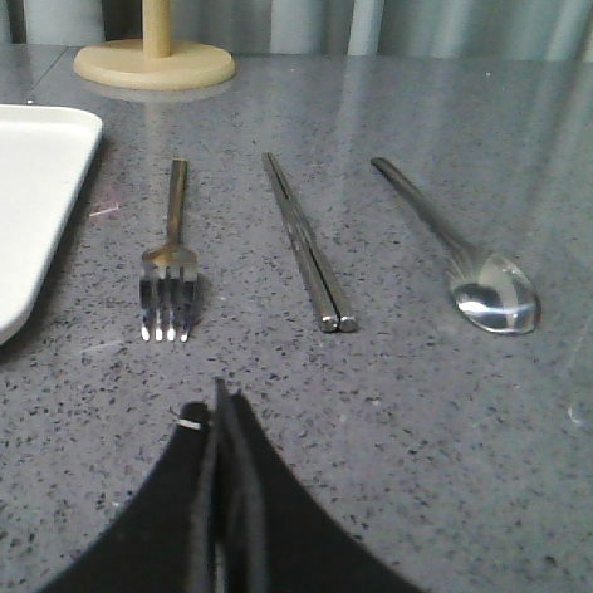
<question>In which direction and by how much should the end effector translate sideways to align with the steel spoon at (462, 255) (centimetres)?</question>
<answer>Something like 11.7 cm to the right.</answer>
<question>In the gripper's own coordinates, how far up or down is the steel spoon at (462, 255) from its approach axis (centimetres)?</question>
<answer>The gripper should go 2.3 cm down.</answer>
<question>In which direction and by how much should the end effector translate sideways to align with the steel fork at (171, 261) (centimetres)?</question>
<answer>Something like 2.0 cm to the left.</answer>
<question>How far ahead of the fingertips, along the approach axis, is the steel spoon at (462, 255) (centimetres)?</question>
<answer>The steel spoon at (462, 255): 18.4 cm.</answer>
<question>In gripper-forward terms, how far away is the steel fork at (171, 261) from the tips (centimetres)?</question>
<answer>About 15.6 cm.</answer>
